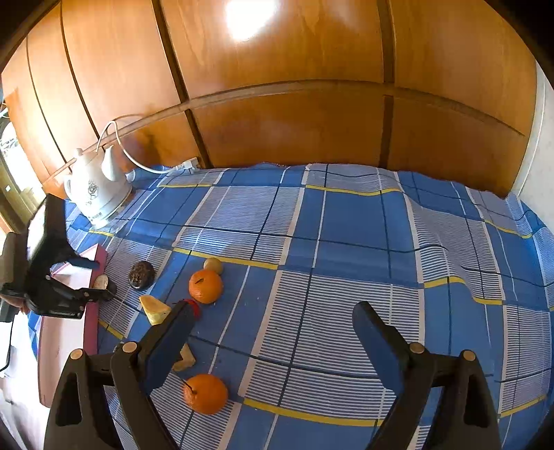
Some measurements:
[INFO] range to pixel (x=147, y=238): 32.5cm
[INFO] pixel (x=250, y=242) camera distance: 28.5cm
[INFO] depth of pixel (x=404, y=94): 24.1cm
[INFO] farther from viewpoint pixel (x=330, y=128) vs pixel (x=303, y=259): pixel (x=330, y=128)
